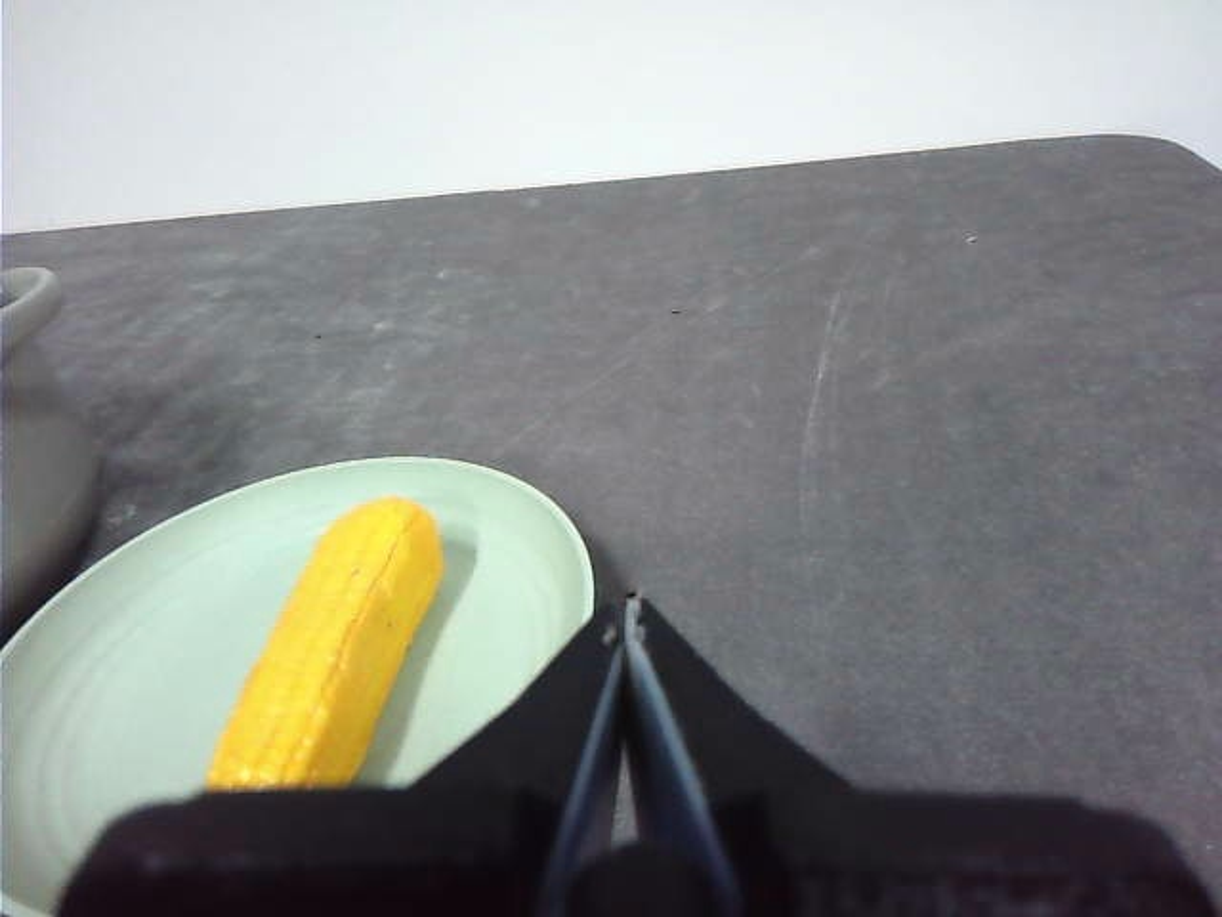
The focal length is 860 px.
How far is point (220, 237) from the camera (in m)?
0.731
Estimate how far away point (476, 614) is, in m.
0.305
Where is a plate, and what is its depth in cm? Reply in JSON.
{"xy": [125, 677], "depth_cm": 29.9}
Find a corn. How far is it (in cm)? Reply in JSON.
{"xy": [312, 702], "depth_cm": 23.5}
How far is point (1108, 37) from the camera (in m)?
0.648
